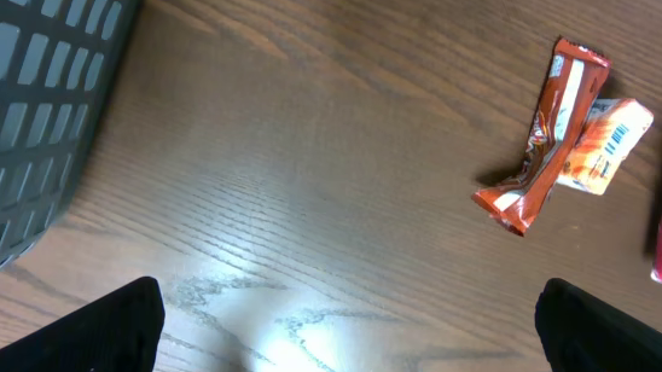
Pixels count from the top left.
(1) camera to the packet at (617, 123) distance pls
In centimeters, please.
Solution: 29.6 centimeters
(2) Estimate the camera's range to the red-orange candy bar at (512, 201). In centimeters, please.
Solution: 31.2 centimeters
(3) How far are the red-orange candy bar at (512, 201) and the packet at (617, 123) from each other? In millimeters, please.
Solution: 97 millimeters
